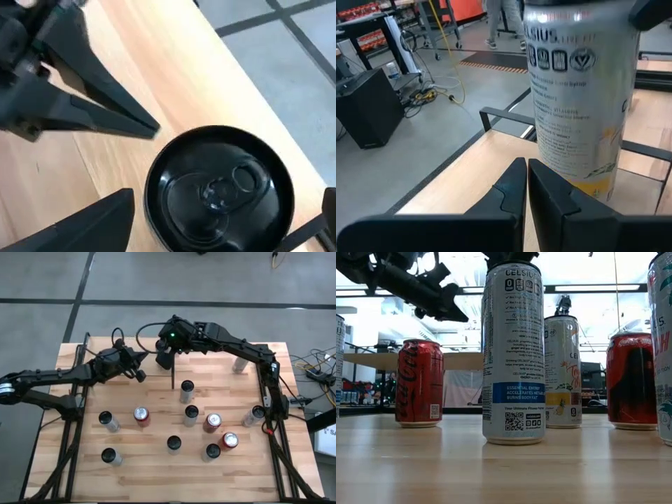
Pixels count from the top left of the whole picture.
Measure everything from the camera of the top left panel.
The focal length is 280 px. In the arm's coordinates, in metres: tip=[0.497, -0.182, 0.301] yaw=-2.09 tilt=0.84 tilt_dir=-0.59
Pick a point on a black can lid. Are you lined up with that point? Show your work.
Black can lid: pixel (219, 195)
Going straight down, the gripper lands at: (225, 221)
Offset right in the image ~ -0.003 m
Offset up in the image ~ 0.012 m
Image right, in the arm's axes = (cos(yaw), sin(yaw)) = (cos(-2.09), sin(-2.09)) = (-0.496, -0.868)
Image up, in the arm's axes = (-sin(yaw), cos(yaw)) = (0.868, -0.496)
Move = offset right * image right + offset up * image up = -0.003 * (-0.496, -0.868) + 0.012 * (0.868, -0.496) = (0.012, -0.003) m
Goal = tip + move = (0.497, -0.182) + (0.012, -0.003) = (0.509, -0.185) m
Length of the move = sqrt(0.012**2 + (-0.003)**2) = 0.012 m
Lined up (within 0.02 m)? 0.012 < 0.02, so yes
